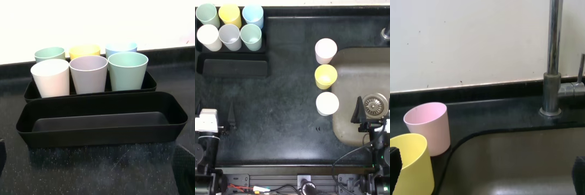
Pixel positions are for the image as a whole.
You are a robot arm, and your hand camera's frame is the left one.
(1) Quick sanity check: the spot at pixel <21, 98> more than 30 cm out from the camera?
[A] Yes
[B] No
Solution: A
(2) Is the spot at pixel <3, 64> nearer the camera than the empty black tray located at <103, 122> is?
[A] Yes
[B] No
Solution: B
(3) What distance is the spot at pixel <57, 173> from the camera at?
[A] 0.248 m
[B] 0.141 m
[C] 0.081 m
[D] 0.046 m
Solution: A
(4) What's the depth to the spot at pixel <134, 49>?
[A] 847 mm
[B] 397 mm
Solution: B
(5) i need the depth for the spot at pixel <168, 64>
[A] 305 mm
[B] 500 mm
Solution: B
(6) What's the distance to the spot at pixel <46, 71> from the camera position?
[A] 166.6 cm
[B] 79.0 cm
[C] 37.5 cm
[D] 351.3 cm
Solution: C
